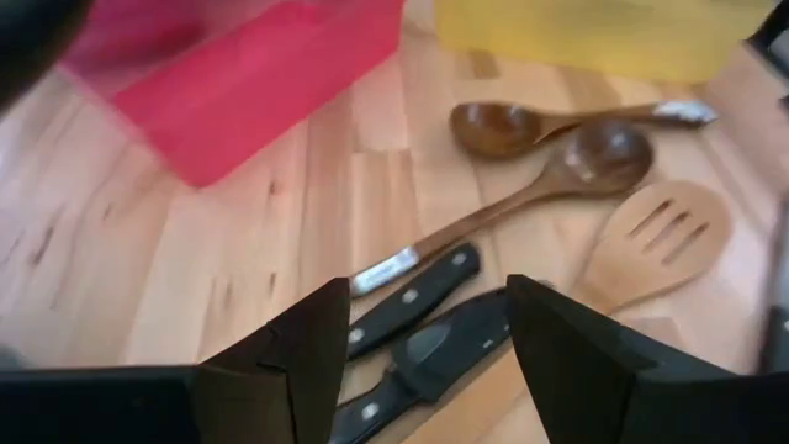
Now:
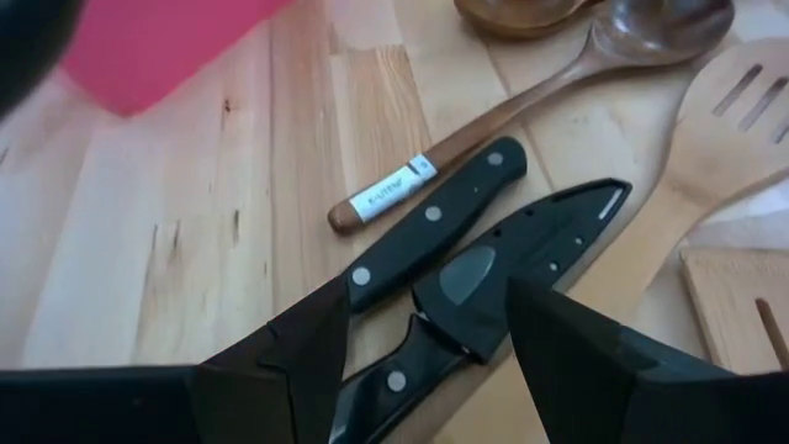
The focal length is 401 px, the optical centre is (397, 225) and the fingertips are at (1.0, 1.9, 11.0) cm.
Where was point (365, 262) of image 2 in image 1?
[360, 325]
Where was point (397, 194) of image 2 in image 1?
[388, 275]
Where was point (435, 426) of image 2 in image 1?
out of view
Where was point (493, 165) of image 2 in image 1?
[455, 265]
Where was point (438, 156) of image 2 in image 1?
[423, 247]
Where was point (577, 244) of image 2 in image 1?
[505, 330]
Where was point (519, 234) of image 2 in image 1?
[468, 317]
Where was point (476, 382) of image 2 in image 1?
[423, 419]
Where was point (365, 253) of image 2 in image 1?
[361, 319]
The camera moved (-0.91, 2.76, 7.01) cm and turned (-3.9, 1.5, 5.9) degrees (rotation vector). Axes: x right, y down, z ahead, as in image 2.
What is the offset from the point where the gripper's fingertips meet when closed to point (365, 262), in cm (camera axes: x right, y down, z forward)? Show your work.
Match in image 1: (360, 325)
Lens distortion: small
With the camera's turn undone = (360, 325) rotated by (3.9, -1.5, -5.9) degrees = (359, 300)
Shift in y = 300 - 262 = 38 px
Pixels from centre = 300 - 225 = 75 px
Depth = (focal length * move down - pixels from centre * move ahead) / shift = (401 * 2.76 - 75 * 7.01) / 38 = (1106.76 - 525.75) / 38 = 581.01 / 38 = 15.3 cm
Right of the camera = (x - centre x) * depth / focal length = (365 - 397) * 15.3 / 401 = -1.2 cm
Down from the camera = (y - centre y) * depth / focal length = (262 - 225) * 15.3 / 401 = 1.4 cm
Offset = (right, down, depth) - fingertips = (-1.2, 1.4, 15.3) - (1.0, 1.9, 11.0) = (-2.2, -0.5, 4.3) cm
Between the fingers? no
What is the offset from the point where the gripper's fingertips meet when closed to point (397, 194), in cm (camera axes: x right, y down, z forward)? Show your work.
Match in image 1: (388, 275)
Lens distortion: small
With the camera's turn undone = (388, 275) rotated by (3.9, -1.5, -5.9) degrees = (381, 249)
Shift in y = 249 - 194 = 55 px
Pixels from centre = 249 - 225 = 24 px
Depth = (focal length * move down - pixels from centre * move ahead) / shift = (401 * 2.76 - 24 * 7.01) / 55 = (1106.76 - 168.24) / 55 = 938.52 / 55 = 17.1 cm
Right of the camera = (x - centre x) * depth / focal length = (397 - 397) * 17.1 / 401 = 0.0 cm
Down from the camera = (y - centre y) * depth / focal length = (194 - 225) * 17.1 / 401 = -1.3 cm
Offset = (right, down, depth) - fingertips = (0.0, -1.3, 17.1) - (1.0, 1.9, 11.0) = (-1.0, -3.2, 6.1) cm
Between the fingers? no
